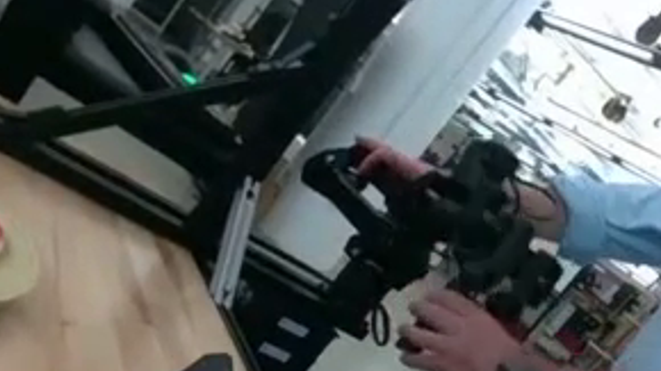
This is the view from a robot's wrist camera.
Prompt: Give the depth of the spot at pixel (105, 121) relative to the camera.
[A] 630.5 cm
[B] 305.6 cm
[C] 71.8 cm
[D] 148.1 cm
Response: [C] 71.8 cm

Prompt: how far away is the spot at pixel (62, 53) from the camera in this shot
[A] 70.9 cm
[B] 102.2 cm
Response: [B] 102.2 cm

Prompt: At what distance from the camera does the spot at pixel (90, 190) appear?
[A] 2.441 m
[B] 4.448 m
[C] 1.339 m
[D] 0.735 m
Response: [D] 0.735 m

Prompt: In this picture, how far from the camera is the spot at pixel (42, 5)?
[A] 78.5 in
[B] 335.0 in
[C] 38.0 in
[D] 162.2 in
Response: [C] 38.0 in

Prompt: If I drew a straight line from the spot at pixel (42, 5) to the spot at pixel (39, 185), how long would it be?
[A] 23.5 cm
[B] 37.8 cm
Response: [B] 37.8 cm

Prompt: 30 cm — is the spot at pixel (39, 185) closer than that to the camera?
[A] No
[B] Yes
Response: [A] No

